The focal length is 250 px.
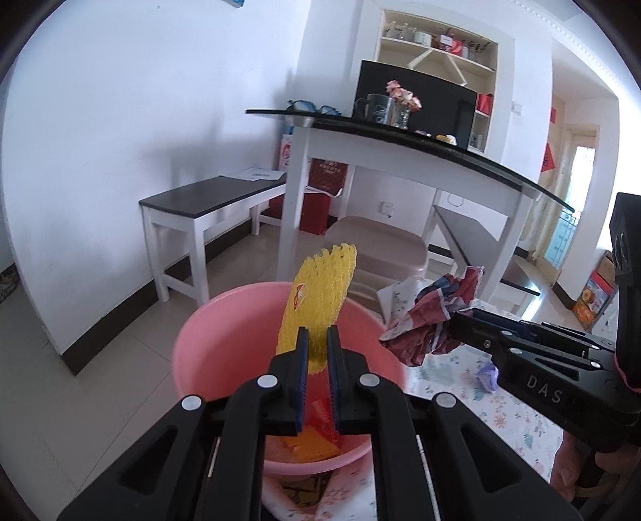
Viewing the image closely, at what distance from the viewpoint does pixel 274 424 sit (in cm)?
6.1

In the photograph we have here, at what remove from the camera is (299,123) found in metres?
0.46

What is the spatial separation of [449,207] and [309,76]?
138.3 cm

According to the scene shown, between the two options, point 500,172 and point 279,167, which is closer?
point 500,172

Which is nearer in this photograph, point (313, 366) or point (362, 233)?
point (313, 366)

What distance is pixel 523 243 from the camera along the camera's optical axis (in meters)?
2.43

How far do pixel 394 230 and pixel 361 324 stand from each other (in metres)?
0.50

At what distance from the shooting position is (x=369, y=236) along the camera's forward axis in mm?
646

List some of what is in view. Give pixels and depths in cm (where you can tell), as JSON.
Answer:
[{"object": "yellow foam fruit net", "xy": [320, 292]}, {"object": "paper ball", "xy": [424, 316], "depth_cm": 15.2}, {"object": "pink basin", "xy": [208, 344], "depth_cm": 24.7}]

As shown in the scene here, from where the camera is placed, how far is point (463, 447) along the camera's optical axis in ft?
0.14

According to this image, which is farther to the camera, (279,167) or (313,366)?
(279,167)

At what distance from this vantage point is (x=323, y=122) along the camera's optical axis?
0.48 m

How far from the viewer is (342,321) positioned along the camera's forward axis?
301mm

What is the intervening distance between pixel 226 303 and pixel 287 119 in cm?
41.7

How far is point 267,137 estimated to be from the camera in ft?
4.67

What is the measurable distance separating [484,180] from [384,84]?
1077mm

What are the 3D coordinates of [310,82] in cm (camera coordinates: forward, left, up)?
(141.5, 6.4, 138.8)

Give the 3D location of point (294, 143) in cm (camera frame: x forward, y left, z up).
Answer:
(55.1, 6.1, 31.9)
